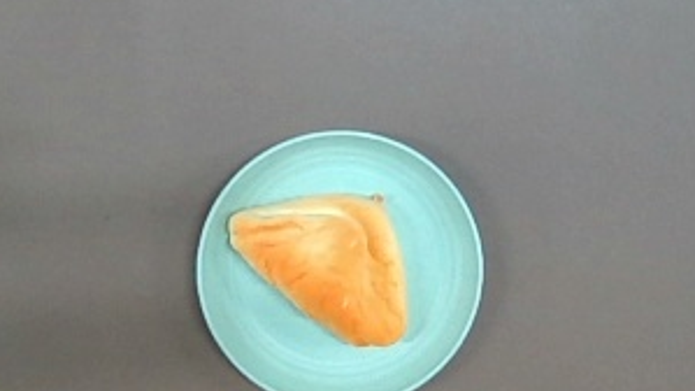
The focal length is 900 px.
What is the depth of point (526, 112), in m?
0.637
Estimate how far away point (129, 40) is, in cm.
62.3
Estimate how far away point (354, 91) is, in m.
0.631
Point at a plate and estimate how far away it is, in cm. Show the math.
Location: (268, 338)
Endpoints: (198, 269), (482, 269)
Span in pixels = 482 − 198 = 284 px
True span ≈ 20.0 cm
Depth = focal length × true span ÷ span in pixels = 900 × 20.0 ÷ 284 = 63.4 cm
